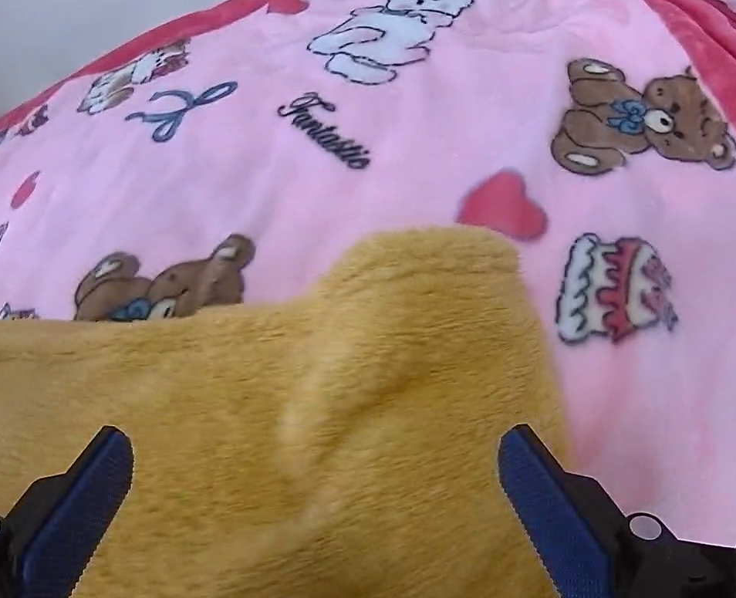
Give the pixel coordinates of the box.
I'd need a view that shows the box, and this one doesn't.
The pink fleece blanket seen at (396, 175) and the spot at (299, 235): distance? A rough figure will do. Answer in a sentence.
In the real scene, the pink fleece blanket seen at (396, 175) and the spot at (299, 235) are separated by 0.11 metres, point to point.
